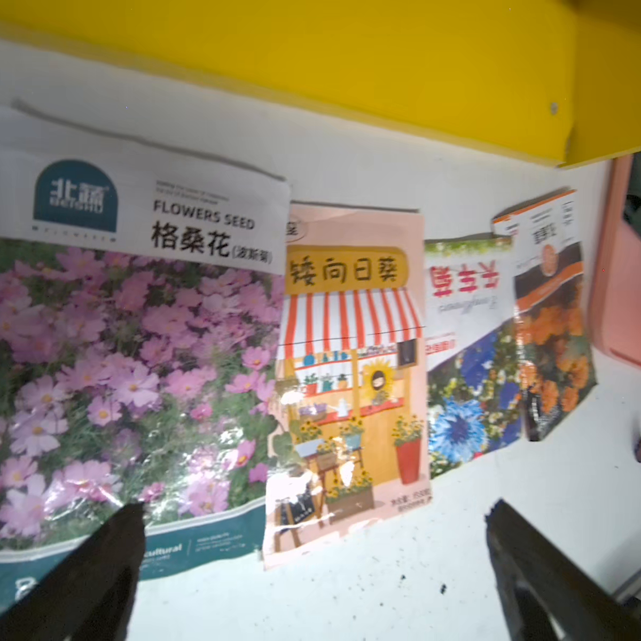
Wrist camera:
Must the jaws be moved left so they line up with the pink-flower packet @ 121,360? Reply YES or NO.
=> YES
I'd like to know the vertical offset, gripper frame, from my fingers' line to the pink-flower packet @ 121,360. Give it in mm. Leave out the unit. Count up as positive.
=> 7
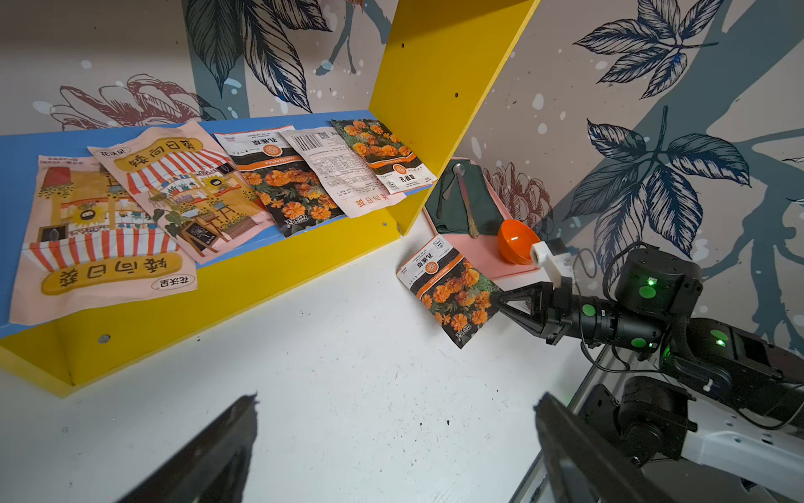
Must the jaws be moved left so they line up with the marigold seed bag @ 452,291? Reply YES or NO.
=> NO
